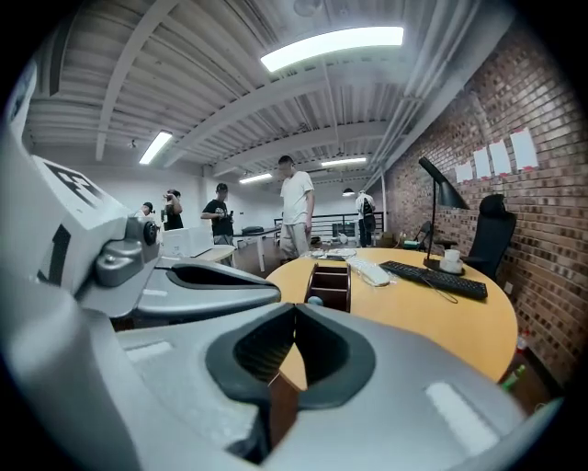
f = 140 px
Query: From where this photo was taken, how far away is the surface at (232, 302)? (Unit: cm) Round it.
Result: 8cm.
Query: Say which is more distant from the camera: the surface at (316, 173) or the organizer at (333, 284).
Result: The surface at (316, 173).
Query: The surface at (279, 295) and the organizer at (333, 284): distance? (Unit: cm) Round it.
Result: 29cm.
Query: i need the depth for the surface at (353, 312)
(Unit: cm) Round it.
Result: 34cm.
